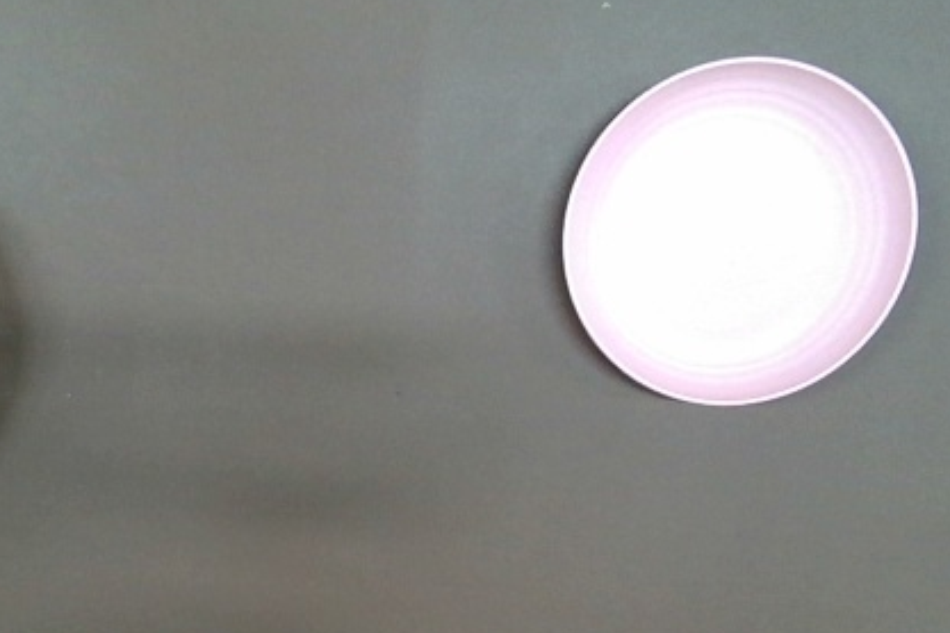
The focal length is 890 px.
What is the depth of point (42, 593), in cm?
65.7
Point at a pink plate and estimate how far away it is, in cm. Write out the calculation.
Position in the image: (739, 212)
Endpoints: (622, 113), (857, 348)
Size in the image = sqrt((857 - 622)^2 + (348 - 113)^2) = 332 px
Actual size ≈ 19.5 cm
Depth = focal length * actual size / size in the image = 890 * 19.5 / 332 = 52.3 cm
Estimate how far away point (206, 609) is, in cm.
64.1
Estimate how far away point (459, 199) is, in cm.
54.5
